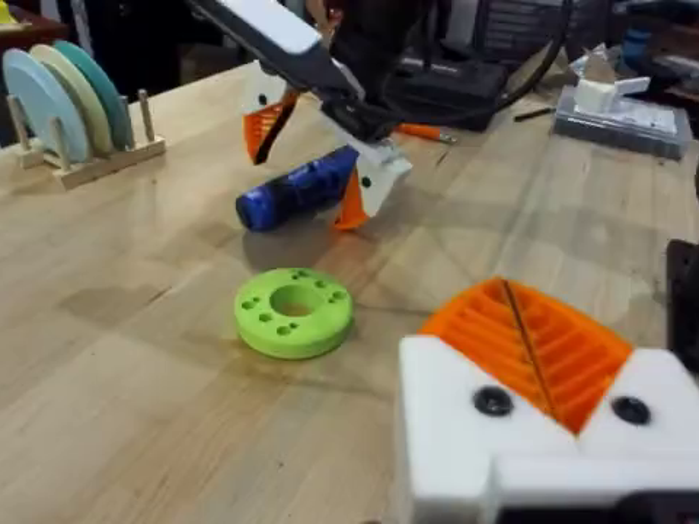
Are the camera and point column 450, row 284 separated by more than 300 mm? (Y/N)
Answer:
Y
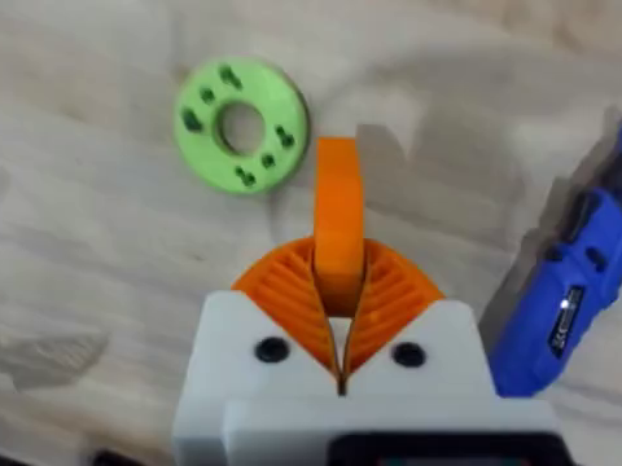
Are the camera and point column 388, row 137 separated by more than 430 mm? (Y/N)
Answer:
N
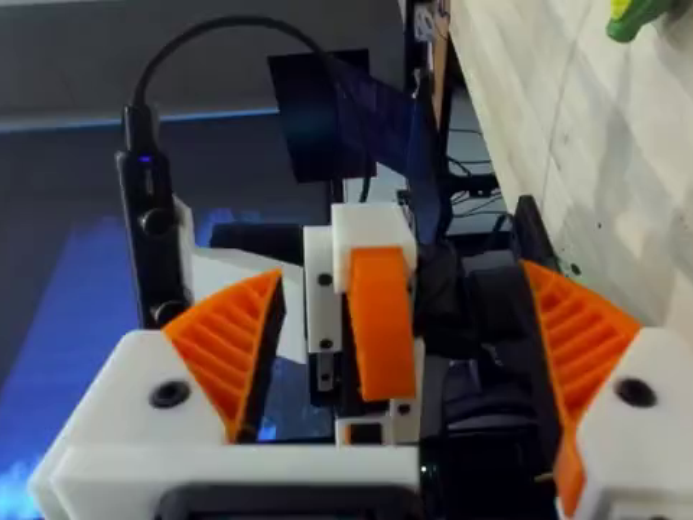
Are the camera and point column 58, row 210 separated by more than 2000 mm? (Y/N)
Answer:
Y
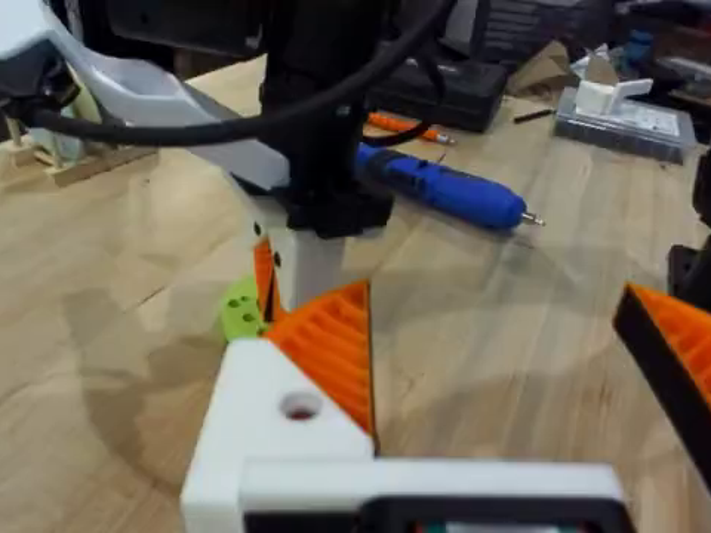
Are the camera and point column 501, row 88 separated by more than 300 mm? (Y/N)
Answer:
Y
